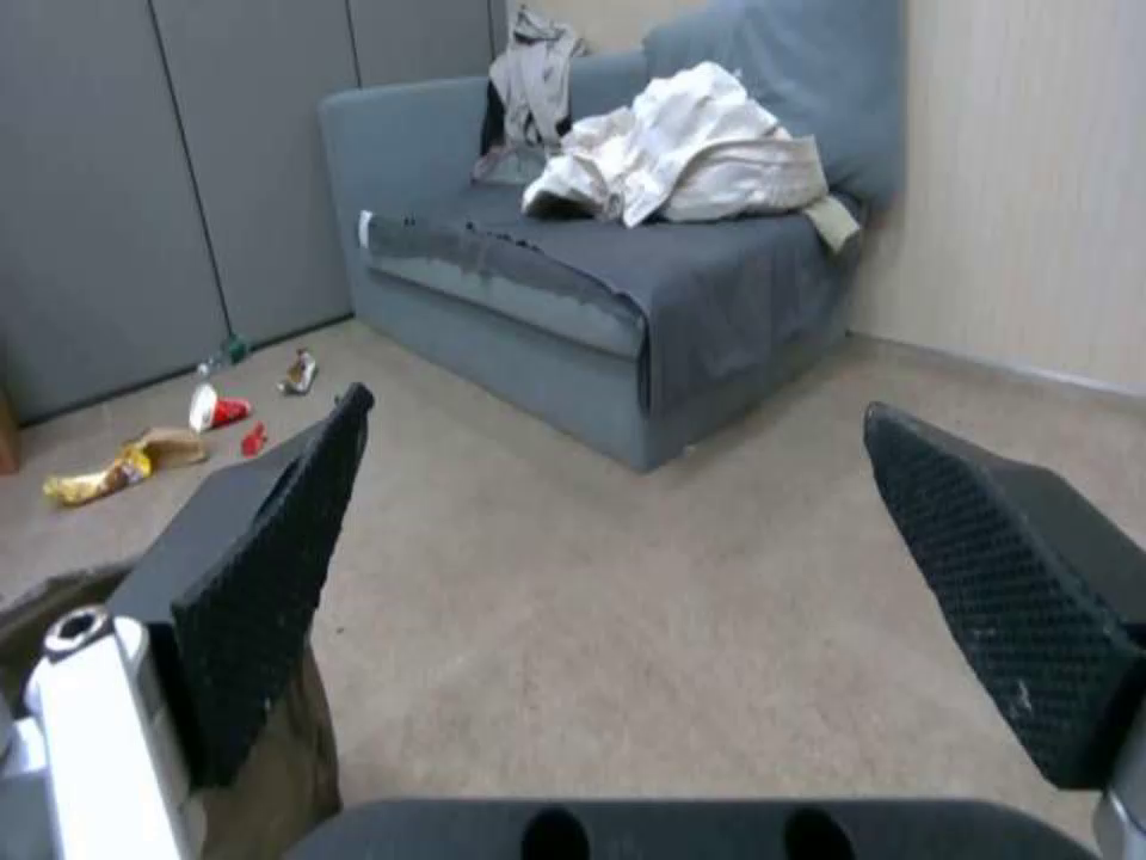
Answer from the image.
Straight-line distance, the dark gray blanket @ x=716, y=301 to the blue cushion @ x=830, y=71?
538 mm
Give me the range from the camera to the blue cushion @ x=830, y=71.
1210 mm
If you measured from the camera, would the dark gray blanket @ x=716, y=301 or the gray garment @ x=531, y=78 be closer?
the dark gray blanket
